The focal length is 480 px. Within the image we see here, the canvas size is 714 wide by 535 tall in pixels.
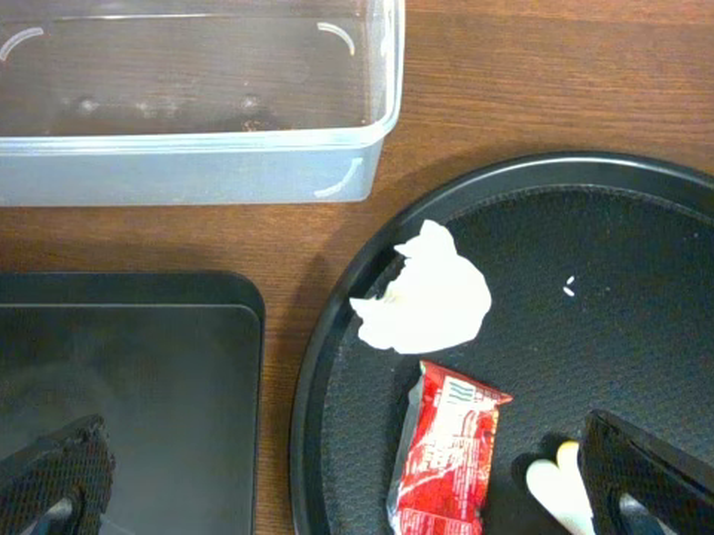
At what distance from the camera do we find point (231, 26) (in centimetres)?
37.5

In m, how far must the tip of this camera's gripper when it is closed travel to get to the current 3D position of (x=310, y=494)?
0.184

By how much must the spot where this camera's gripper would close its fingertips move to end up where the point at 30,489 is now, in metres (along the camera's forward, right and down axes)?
(-0.024, -0.047, -0.001)

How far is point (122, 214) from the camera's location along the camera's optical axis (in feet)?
1.065

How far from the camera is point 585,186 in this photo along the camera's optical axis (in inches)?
12.76

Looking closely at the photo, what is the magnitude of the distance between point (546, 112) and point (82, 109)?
1.115 feet

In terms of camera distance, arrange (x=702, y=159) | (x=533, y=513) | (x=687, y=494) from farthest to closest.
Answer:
(x=702, y=159), (x=533, y=513), (x=687, y=494)

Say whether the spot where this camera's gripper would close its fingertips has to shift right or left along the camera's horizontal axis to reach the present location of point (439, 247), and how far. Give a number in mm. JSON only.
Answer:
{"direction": "right", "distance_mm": 47}

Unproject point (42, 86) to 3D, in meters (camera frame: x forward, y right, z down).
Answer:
(0.355, -0.236, -0.135)

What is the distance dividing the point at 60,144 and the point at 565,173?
0.974ft

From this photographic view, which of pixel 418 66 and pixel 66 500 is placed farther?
pixel 418 66

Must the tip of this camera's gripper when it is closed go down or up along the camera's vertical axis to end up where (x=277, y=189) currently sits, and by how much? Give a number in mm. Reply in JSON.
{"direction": "up", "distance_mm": 83}

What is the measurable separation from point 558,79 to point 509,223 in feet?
0.427

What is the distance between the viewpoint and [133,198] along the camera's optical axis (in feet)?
1.023

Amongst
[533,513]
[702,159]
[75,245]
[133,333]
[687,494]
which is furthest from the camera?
[702,159]

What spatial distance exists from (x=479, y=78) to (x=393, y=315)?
21.0 cm

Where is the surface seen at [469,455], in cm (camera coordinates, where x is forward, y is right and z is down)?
(26.4, 6.1, 10.3)

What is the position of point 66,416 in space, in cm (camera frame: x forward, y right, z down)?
(27.9, -17.1, 8.8)

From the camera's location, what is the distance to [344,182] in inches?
11.62

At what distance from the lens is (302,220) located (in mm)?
324

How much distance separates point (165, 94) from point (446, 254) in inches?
9.59

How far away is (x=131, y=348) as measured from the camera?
29.3cm

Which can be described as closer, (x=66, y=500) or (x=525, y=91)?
(x=66, y=500)

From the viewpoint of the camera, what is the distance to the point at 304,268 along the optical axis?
0.313m

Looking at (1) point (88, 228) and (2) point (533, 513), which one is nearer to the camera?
(2) point (533, 513)

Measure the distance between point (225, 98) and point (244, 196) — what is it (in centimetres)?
9.1

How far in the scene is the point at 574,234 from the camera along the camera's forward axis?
31.7cm
